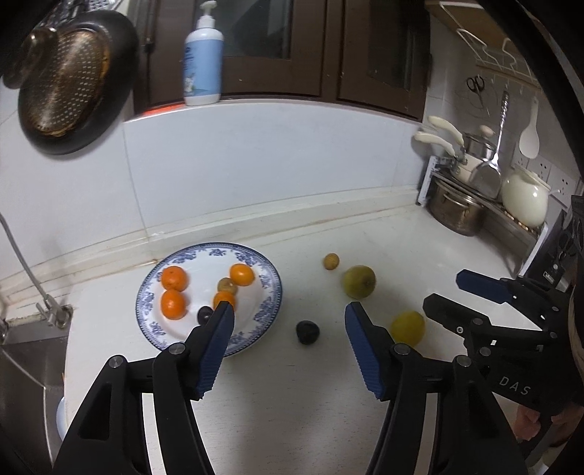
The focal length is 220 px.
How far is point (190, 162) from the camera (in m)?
0.30
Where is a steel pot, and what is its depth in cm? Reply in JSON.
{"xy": [456, 214], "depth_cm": 46.9}
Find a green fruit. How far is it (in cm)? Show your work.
Position in the image: (358, 281)
Endpoints: (343, 289), (375, 275)
Span in the image = √((375 - 343)² + (289 - 275)²) = 35 px
Actual span ≈ 4.9 cm
Depth = focal length × actual span / span in the image = 220 × 4.9 / 35 = 30.8 cm
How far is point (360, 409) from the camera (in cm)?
18.5
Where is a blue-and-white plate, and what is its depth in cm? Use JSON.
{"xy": [268, 311], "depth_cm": 27.7}
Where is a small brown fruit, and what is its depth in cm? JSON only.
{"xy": [331, 261], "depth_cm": 35.2}
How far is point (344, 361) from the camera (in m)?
0.23
